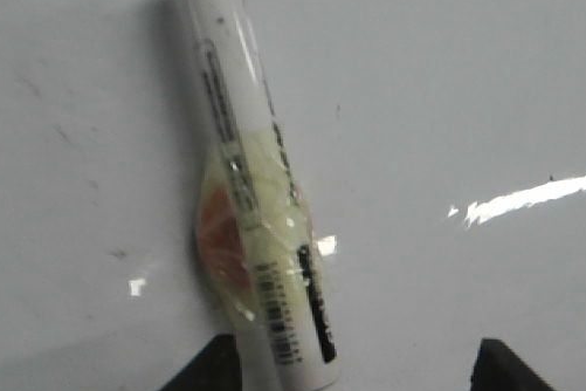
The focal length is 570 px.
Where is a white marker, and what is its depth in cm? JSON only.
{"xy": [273, 221], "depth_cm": 13.9}
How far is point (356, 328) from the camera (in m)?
0.17
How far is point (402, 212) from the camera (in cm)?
17.9
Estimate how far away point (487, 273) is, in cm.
19.1
